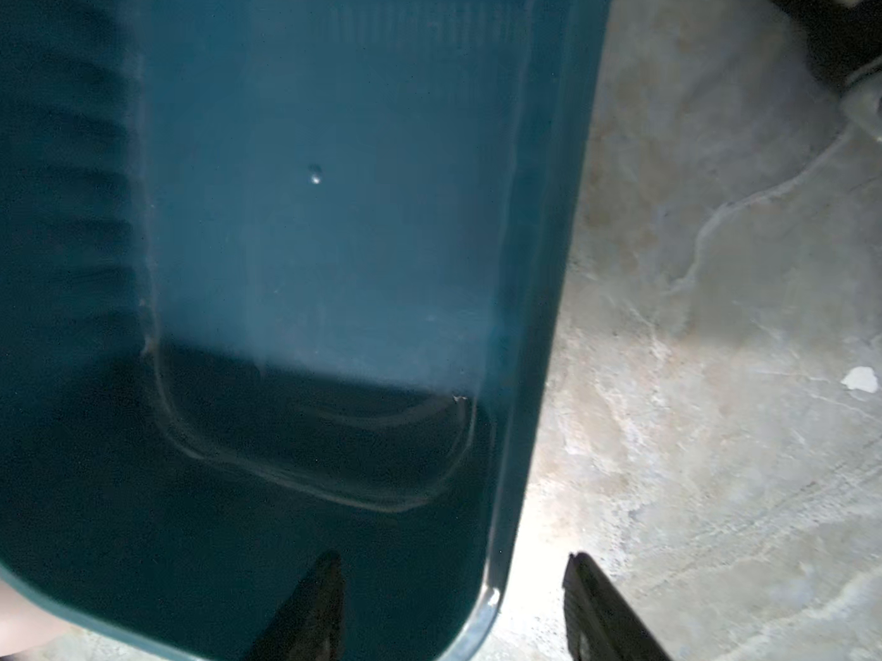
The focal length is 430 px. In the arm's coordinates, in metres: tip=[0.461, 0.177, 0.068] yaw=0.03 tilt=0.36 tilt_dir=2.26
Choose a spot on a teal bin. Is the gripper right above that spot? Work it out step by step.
Teal bin: at (219, 186)
Spot straight below the gripper: (483, 461)
Gap right in the picture ~ -0.098 m
Gap up in the picture ~ 0.089 m
Picture right, in the arm's axes = (cos(yaw), sin(yaw)) = (cos(0.03), sin(0.03)) = (1.000, 0.030)
Picture up, in the arm's axes = (-sin(yaw), cos(yaw)) = (-0.030, 1.000)
Move = gap right * picture right + gap up * picture up = -0.098 * (1.000, 0.030) + 0.089 * (-0.030, 1.000) = (-0.101, 0.086) m
Goal = tip + move = (0.461, 0.177) + (-0.101, 0.086) = (0.360, 0.263) m
Distance to move = sqrt((-0.101)**2 + 0.086**2) = 0.133 m
Lined up (within 0.02 m)? 0.133 >= 0.02, so no
